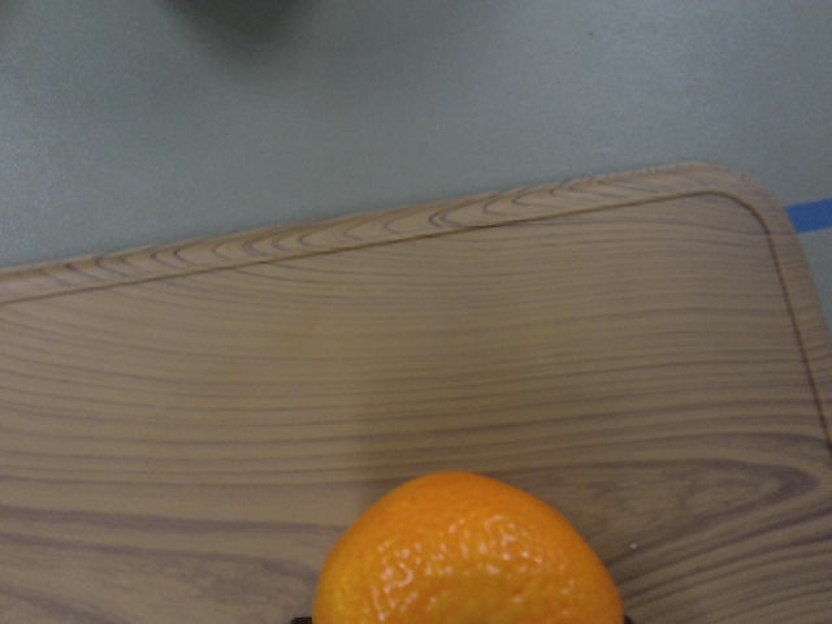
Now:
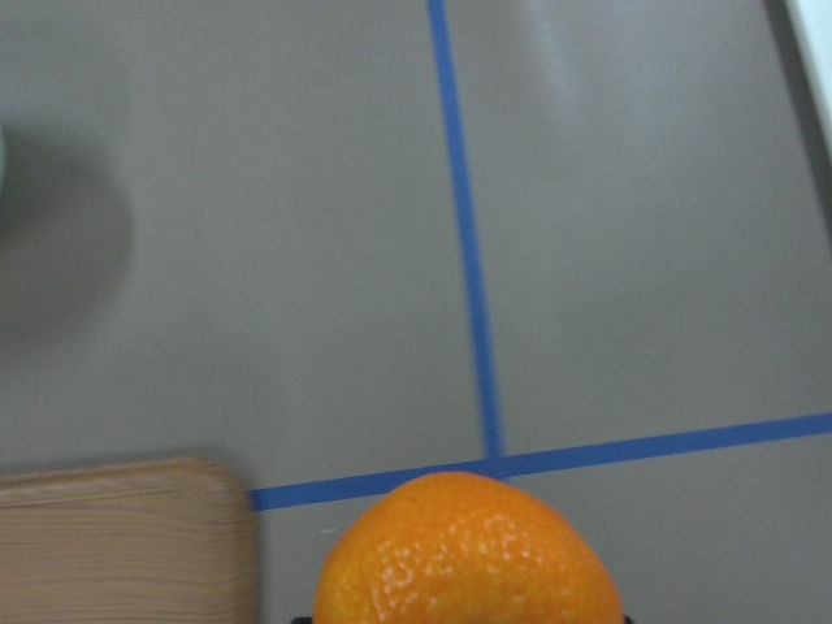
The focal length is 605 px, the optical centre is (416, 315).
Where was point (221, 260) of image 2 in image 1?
out of view
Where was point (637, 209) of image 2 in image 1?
out of view
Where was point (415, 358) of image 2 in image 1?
out of view
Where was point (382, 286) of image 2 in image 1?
out of view
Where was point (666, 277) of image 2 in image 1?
out of view
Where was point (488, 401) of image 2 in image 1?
out of view
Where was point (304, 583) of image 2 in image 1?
out of view
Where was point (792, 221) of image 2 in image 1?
out of view
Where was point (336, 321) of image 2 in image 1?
out of view
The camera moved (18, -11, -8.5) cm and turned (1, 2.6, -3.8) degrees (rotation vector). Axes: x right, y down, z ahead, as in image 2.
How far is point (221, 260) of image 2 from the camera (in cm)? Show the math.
In image 1: out of view, so can't triangulate
Estimated depth ≈ 32.1 cm
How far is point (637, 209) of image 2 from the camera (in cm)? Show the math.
In image 1: out of view, so can't triangulate
Estimated depth ≈ 33.7 cm
